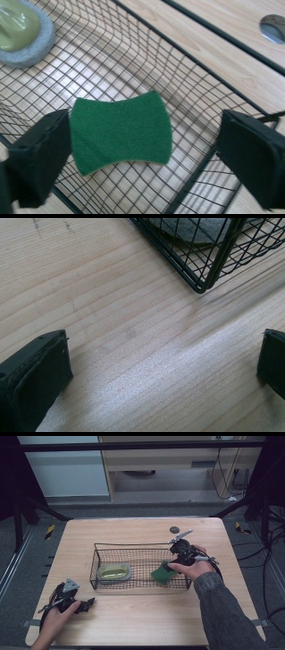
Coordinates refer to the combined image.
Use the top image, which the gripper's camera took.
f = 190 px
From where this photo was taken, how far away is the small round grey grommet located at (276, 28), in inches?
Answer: 11.7 inches.
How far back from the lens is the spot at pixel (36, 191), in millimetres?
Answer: It's 61 millimetres away.
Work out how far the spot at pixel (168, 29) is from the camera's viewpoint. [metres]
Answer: Roughly 0.262 metres from the viewpoint.
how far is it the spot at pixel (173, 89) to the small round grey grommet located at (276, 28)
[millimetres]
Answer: Just about 194 millimetres.
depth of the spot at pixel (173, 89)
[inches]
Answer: 9.3 inches or so.
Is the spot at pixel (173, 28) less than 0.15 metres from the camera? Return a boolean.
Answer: false
